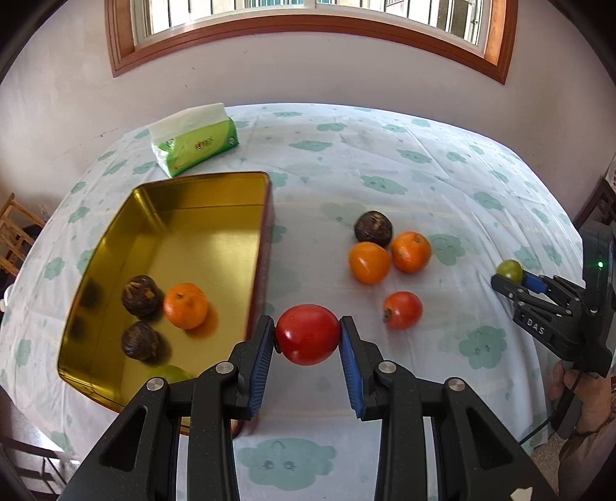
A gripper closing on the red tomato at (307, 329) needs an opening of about 3.0 centimetres.
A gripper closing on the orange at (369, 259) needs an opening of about 3.7 centimetres.
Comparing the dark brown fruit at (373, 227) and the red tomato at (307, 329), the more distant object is the dark brown fruit.
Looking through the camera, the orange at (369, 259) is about 19.5 centimetres away.
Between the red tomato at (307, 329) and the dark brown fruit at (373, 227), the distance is 15.2 centimetres.
